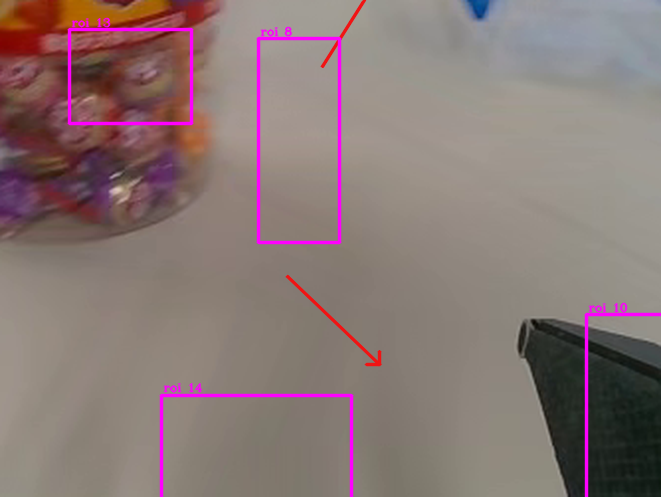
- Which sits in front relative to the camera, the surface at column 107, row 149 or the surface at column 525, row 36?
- That would be the surface at column 107, row 149.
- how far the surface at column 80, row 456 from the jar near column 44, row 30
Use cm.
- It's about 14.1 centimetres.
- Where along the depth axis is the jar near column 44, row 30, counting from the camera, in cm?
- That's 25.2 centimetres.
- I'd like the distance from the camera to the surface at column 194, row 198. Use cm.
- Looks like 33.1 centimetres.
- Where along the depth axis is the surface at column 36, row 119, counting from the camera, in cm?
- 26.8 centimetres from the camera.
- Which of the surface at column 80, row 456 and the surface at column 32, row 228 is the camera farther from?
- The surface at column 32, row 228, by depth.
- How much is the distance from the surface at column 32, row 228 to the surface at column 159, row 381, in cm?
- Close to 9.9 centimetres.
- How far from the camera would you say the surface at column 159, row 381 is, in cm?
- Estimated at 23.2 centimetres.
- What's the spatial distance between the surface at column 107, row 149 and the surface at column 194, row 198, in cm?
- Estimated: 5.8 centimetres.
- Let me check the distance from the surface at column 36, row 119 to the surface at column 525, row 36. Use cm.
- 33.3 centimetres or so.
